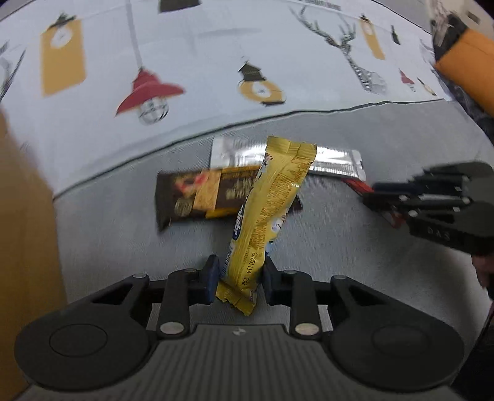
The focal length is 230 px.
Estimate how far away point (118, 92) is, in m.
0.203
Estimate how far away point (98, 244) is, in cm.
15.7
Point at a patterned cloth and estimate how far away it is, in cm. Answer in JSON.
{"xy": [201, 62], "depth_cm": 23.4}
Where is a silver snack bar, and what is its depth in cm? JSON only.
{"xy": [333, 162], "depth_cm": 21.4}
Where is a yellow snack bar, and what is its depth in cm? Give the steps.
Location: (272, 210)
Edge pixels: (238, 213), (280, 229)
Apparent span = sqrt((280 - 238)**2 + (229 - 213)**2) = 45 px
Real span ~ 2.6 cm
Distance = focal length * real span / apparent span = 230 * 2.6 / 45 = 13.3 cm
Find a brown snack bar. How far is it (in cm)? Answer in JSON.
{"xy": [198, 197], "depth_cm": 17.1}
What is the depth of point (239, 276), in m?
0.127
